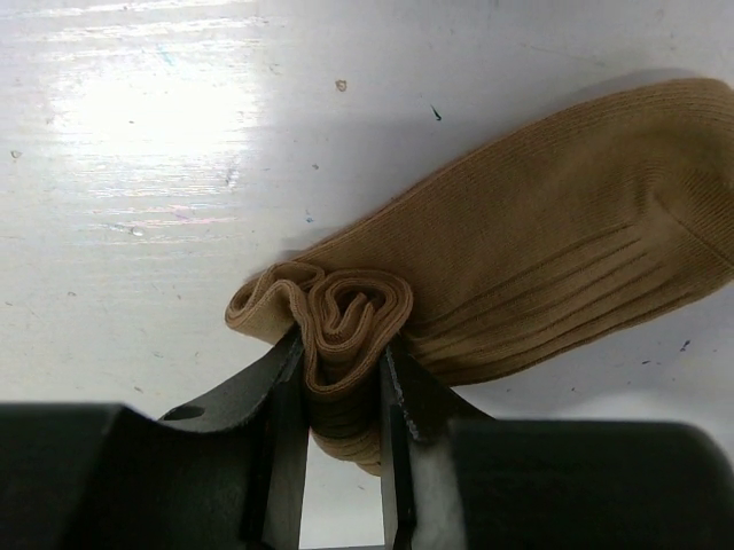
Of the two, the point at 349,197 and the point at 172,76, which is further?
the point at 349,197

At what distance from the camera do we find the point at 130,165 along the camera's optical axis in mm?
121

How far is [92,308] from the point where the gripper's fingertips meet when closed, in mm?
88

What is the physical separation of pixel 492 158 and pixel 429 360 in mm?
73

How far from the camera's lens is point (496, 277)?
14.1 centimetres

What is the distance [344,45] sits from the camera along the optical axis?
0.346 feet

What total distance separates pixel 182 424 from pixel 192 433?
22 millimetres

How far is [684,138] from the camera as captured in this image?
0.373ft

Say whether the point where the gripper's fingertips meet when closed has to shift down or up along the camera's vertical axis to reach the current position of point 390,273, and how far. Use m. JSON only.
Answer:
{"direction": "up", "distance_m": 0.019}

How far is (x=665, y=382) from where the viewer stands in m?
0.194

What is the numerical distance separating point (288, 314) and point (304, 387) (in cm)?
2.9

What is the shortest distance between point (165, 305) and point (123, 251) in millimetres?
24

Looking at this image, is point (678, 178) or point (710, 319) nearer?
point (678, 178)

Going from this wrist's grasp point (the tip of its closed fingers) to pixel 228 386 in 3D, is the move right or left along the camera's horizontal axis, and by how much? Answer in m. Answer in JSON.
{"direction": "left", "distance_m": 0.021}

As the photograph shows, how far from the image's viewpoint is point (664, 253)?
134mm

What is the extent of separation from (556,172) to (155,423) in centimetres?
11.5

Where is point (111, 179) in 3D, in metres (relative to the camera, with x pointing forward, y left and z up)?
(0.124, 0.070, 0.027)

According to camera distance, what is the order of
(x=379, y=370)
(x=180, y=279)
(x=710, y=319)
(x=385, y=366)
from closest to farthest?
(x=385, y=366) < (x=379, y=370) < (x=180, y=279) < (x=710, y=319)

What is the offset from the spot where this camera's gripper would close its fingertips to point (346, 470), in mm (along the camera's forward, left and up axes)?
(77, 3, -80)

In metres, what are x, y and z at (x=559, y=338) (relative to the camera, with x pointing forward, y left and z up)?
(0.153, -0.066, -0.021)

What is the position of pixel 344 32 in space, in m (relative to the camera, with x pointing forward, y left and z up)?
(0.104, 0.005, 0.057)

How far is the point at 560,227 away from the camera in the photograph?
13.2 centimetres

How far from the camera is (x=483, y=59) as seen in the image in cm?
10.9

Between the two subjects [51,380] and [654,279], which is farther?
[51,380]

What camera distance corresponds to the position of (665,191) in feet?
0.408

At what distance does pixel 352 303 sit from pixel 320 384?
0.084 ft

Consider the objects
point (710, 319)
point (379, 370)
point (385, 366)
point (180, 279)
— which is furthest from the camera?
point (710, 319)
